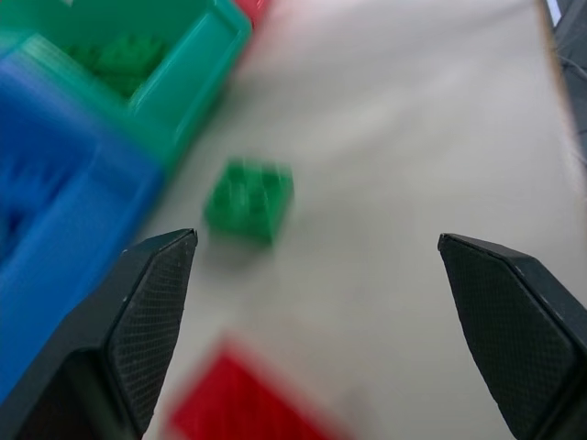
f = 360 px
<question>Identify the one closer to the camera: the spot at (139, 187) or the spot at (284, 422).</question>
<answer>the spot at (284, 422)</answer>
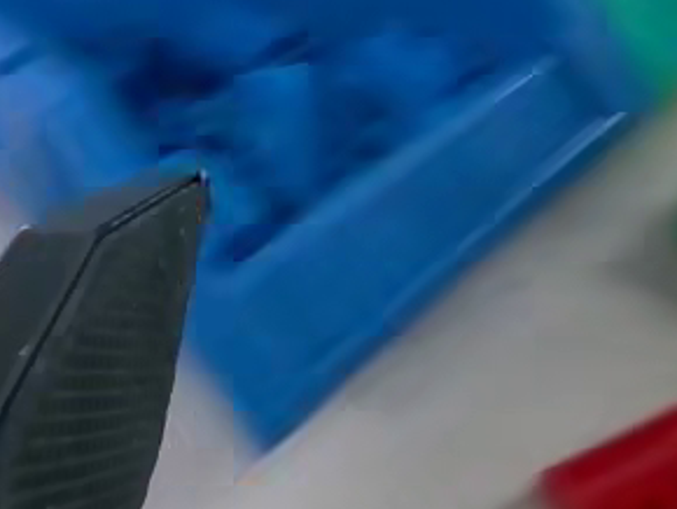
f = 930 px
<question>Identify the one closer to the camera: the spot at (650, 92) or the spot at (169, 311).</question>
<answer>the spot at (169, 311)</answer>
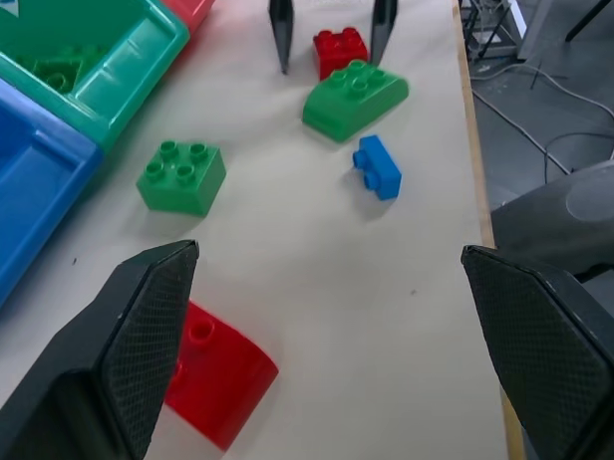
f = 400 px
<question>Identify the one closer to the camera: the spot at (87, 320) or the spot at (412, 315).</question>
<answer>the spot at (87, 320)</answer>
